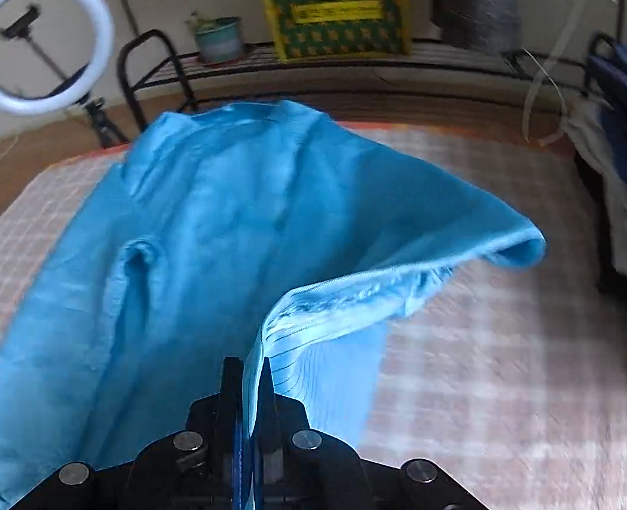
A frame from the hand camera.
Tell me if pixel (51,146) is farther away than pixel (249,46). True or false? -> true
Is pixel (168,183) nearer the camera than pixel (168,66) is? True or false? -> true
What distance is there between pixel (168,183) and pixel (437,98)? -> 965 mm
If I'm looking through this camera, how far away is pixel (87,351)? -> 258 mm
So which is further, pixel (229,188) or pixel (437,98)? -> pixel (437,98)
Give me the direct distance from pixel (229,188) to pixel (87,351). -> 202 mm
